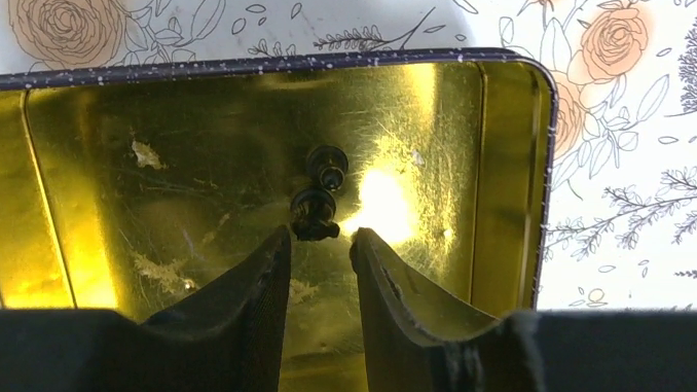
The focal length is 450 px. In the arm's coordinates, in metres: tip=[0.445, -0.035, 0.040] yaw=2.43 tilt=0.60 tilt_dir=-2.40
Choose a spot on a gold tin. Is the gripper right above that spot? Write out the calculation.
Gold tin: at (118, 172)
Where the gripper would land: (321, 219)
Gap right in the picture ≈ -0.077 m
Gap up in the picture ≈ 0.017 m
Picture right, in the arm's axes = (cos(yaw), sin(yaw)) = (cos(2.43), sin(2.43)) = (-0.757, 0.653)
Picture up, in the arm's axes = (-sin(yaw), cos(yaw)) = (-0.653, -0.757)
Move = gap right · picture right + gap up · picture up = -0.077 · (-0.757, 0.653) + 0.017 · (-0.653, -0.757) = (0.047, -0.063) m
Goal = tip + move = (0.445, -0.035) + (0.047, -0.063) = (0.492, -0.098) m
Length of the move = √(0.047² + (-0.063)²) = 0.079 m
Lined up (within 0.02 m)? 0.079 ≥ 0.02, so no
